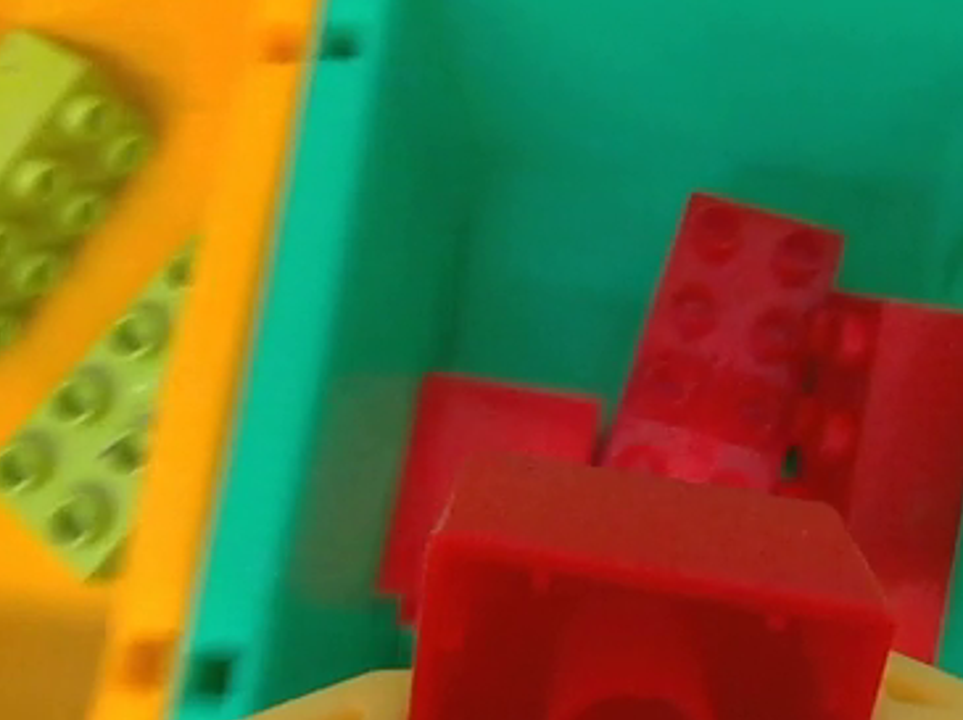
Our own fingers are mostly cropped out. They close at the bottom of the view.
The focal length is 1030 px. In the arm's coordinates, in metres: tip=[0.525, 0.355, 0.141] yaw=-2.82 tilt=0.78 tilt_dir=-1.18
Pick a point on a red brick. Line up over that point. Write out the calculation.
Red brick: pixel (639, 676)
Going straight down, the gripper lands at: (606, 710)
Offset right in the image ≈ 0.004 m
Offset up in the image ≈ 0.003 m
Image right, in the arm's axes = (cos(yaw), sin(yaw)) = (cos(-2.82), sin(-2.82)) = (-0.949, -0.316)
Image up, in the arm's axes = (-sin(yaw), cos(yaw)) = (0.316, -0.949)
Move = offset right · image right + offset up · image up = 0.004 · (-0.949, -0.316) + 0.003 · (0.316, -0.949) = (-0.003, -0.004) m
Target = tip + move = (0.525, 0.355) + (-0.003, -0.004) = (0.522, 0.351) m
Length of the move = √((-0.003)² + (-0.004)²) = 0.005 m
Lined up before moving (within 0.02 m)? 0.005 < 0.02, so yes
